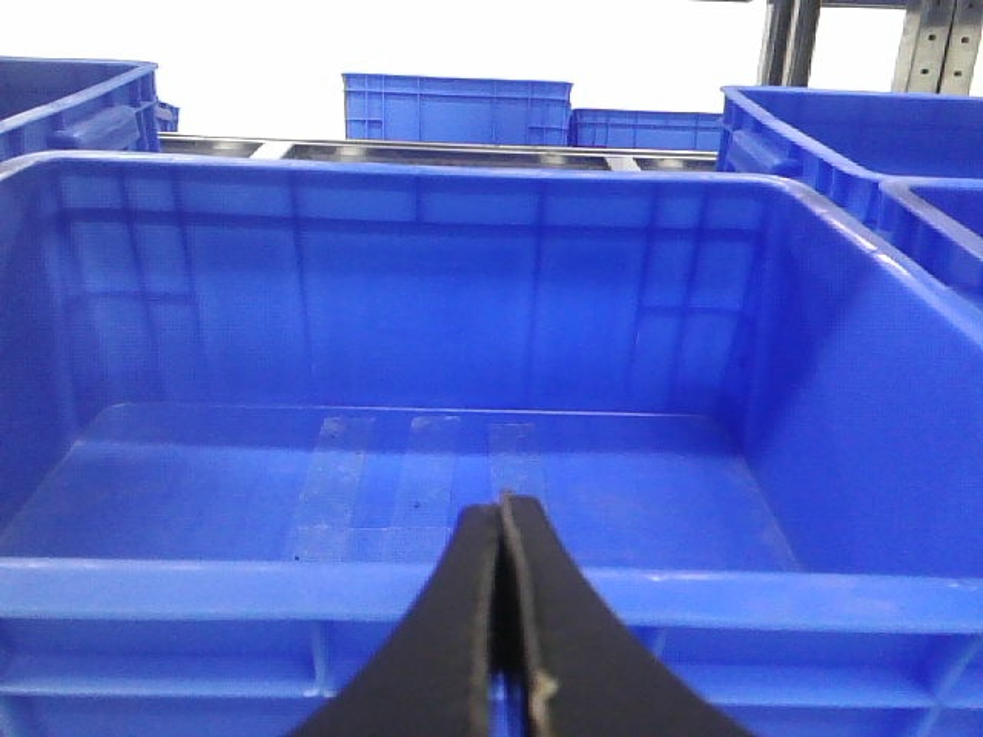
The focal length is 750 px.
Input: What's the straight-line gap from fingertip to the box at pixel [231, 593] (mm)?
Output: ~63 millimeters
